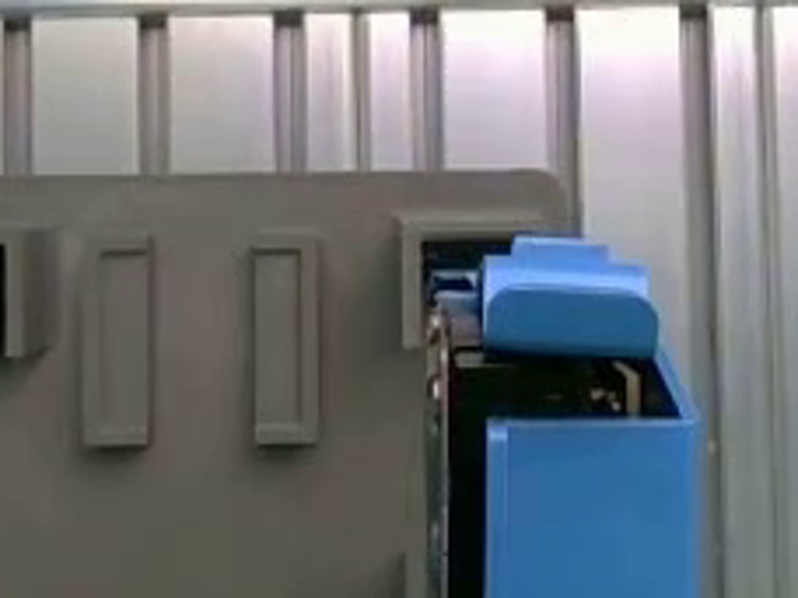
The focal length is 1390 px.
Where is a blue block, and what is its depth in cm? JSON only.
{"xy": [589, 498], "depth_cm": 12.1}
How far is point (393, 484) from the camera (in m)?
0.390
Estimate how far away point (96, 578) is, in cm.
38.9
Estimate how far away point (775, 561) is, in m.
0.403
